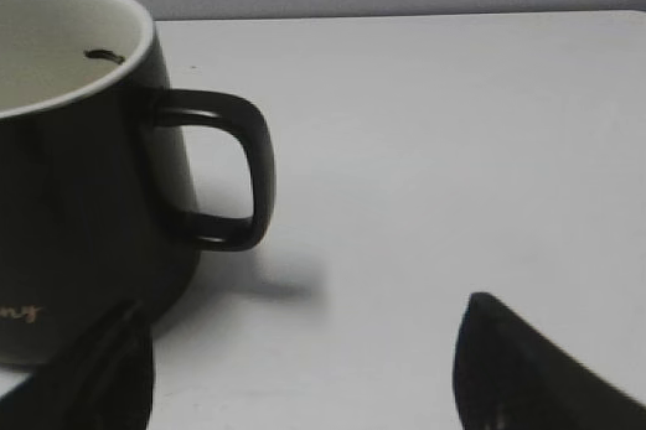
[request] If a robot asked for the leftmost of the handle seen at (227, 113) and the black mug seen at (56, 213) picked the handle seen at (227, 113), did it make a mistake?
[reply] Yes
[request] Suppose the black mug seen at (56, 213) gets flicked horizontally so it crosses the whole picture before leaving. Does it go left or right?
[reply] Right
